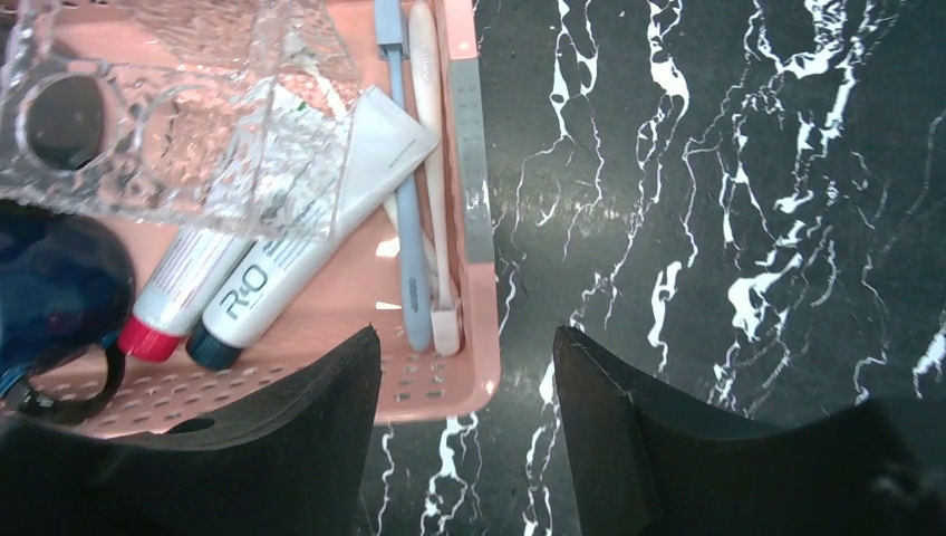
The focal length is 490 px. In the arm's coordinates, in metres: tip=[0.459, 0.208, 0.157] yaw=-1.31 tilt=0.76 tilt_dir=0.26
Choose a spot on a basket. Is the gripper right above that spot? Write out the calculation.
Basket: pixel (435, 385)
Spot straight below the gripper: (454, 281)
Error right in the image ≈ -0.008 m
Error up in the image ≈ -0.043 m
Image right, in the arm's axes = (cos(yaw), sin(yaw)) = (cos(-1.31), sin(-1.31)) = (0.258, -0.966)
Image up, in the arm's axes = (-sin(yaw), cos(yaw)) = (0.966, 0.258)
Move = error right × image right + error up × image up = -0.008 × (0.258, -0.966) + (-0.043) × (0.966, 0.258) = (-0.044, -0.003) m
New position = tip + move = (0.459, 0.208) + (-0.044, -0.003) = (0.415, 0.205) m
Distance to move = √((-0.044)² + (-0.003)²) = 0.044 m
Lined up (within 0.02 m)? 0.044 ≥ 0.02, so no
